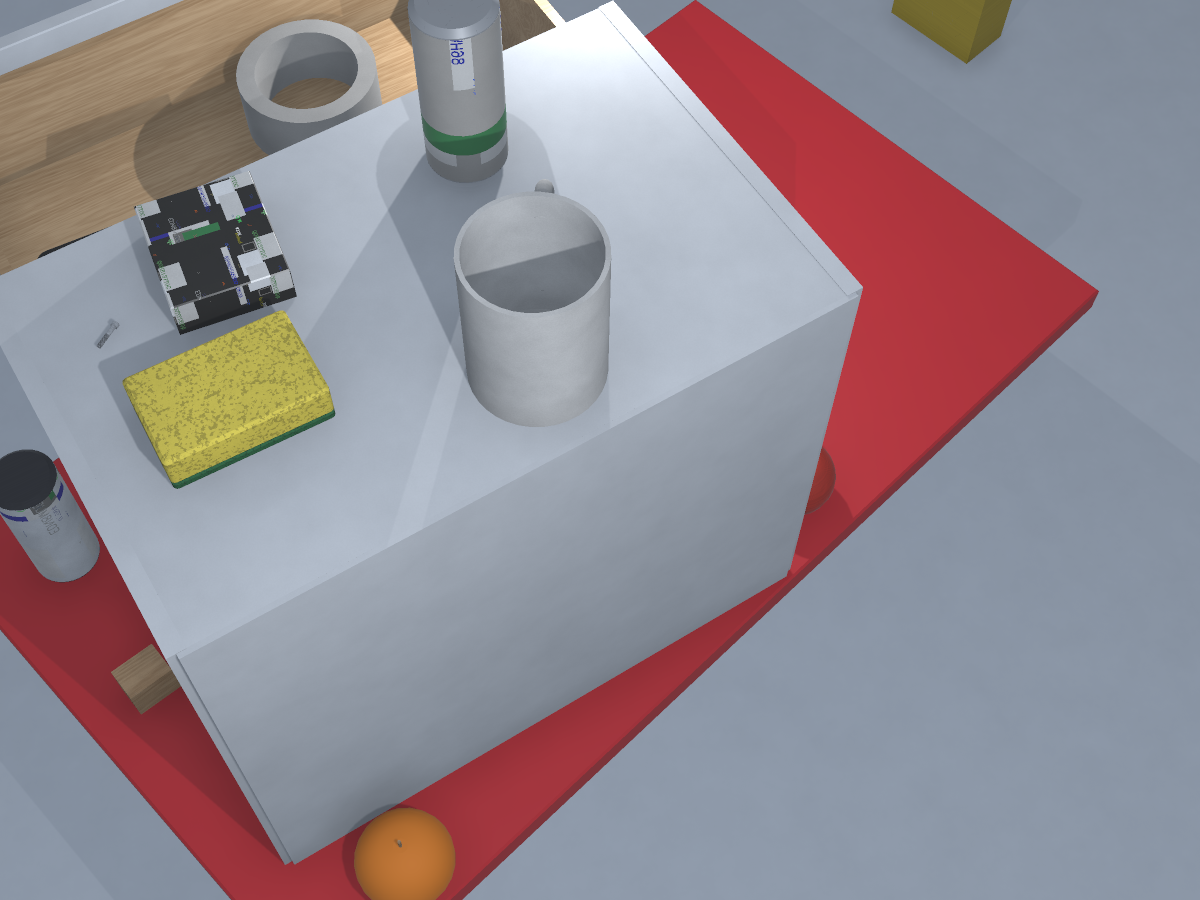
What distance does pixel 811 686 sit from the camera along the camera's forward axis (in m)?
2.069

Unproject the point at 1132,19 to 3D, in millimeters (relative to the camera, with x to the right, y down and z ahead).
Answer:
(901, -729, 2682)

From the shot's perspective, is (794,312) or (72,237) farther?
(72,237)

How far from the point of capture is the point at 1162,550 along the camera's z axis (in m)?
2.175

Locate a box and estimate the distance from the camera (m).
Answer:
[215,252], 0.950 m

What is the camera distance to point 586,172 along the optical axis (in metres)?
1.020

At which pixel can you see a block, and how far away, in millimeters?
(146, 679), 1227 millimeters

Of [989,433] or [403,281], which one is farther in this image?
[989,433]

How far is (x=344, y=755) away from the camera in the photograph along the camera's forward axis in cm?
108.0

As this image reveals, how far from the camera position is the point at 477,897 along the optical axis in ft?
6.322

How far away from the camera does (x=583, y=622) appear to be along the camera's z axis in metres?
1.138

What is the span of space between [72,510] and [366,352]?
1.370ft

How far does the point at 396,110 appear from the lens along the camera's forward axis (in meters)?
1.045

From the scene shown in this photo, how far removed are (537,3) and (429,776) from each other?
58.0cm

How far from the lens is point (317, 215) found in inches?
39.38

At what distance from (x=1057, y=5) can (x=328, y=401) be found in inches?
84.46

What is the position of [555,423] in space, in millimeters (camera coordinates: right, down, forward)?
(-26, -15, 923)

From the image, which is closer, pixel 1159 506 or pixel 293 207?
pixel 293 207

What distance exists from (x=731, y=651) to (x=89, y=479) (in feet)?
4.272
